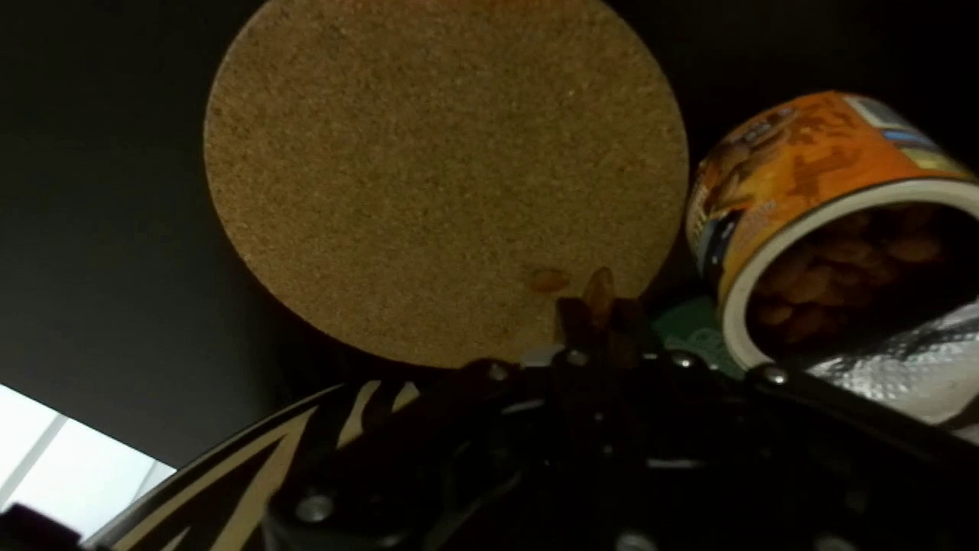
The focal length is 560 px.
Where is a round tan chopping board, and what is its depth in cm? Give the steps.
Location: (447, 140)
Edges: (209, 183), (685, 183)
Size in pixels = 685 - 209 = 476 px
Real size ~ 17.6 cm
Depth = focal length * real size / size in pixels = 560 * 17.6 / 476 = 20.7 cm
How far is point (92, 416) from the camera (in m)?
0.324
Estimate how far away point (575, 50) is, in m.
0.174
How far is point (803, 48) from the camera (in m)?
0.180
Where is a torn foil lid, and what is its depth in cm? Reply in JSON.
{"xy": [912, 372], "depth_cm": 17.8}
